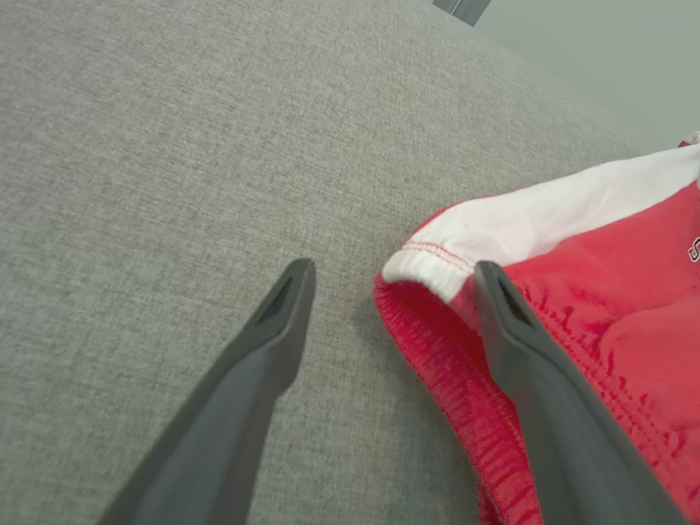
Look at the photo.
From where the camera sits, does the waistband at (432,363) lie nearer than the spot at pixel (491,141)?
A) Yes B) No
A) Yes
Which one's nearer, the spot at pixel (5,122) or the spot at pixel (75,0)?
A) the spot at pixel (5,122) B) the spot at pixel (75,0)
A) the spot at pixel (5,122)
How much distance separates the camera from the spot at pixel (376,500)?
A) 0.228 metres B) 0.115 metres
B) 0.115 metres
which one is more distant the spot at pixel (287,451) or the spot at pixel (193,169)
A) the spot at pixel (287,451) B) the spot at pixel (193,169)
B) the spot at pixel (193,169)
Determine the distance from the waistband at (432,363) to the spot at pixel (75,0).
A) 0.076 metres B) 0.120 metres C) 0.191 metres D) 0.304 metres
C) 0.191 metres
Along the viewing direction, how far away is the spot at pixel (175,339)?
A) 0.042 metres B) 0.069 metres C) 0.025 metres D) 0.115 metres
D) 0.115 metres
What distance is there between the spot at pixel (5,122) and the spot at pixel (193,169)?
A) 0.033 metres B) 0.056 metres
B) 0.056 metres
